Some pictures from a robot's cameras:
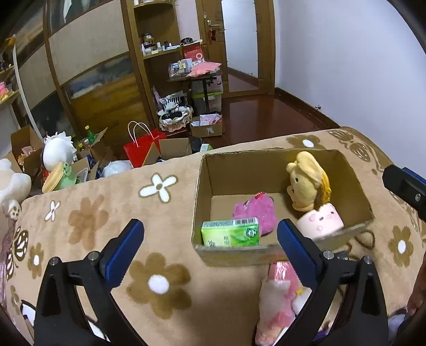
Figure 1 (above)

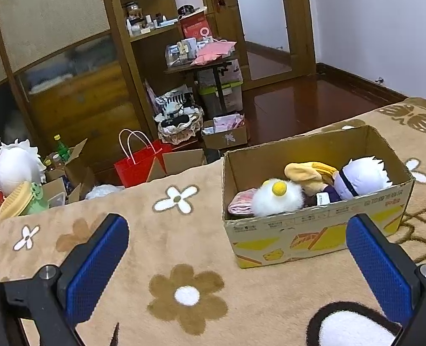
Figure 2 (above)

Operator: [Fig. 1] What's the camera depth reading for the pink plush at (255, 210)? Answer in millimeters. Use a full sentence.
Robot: In camera coordinates, the pink plush at (255, 210) has a depth of 241 mm.
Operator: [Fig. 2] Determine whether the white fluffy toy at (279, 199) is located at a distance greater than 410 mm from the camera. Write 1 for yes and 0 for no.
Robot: 0
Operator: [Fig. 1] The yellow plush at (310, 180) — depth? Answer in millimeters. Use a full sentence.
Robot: The photo places the yellow plush at (310, 180) at a depth of 203 mm.
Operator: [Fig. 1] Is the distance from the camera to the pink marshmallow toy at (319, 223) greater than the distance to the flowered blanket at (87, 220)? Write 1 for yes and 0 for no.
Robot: 0
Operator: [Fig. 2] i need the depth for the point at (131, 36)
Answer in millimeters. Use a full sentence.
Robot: Looking through the camera, the point at (131, 36) is about 1146 mm away.
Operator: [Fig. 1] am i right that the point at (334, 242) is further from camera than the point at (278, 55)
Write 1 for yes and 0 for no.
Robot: 0
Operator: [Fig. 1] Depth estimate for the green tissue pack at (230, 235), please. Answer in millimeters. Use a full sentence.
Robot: The camera is separated from the green tissue pack at (230, 235) by 192 mm.
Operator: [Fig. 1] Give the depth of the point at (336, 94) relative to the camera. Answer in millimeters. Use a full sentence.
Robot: The camera is separated from the point at (336, 94) by 1015 mm.
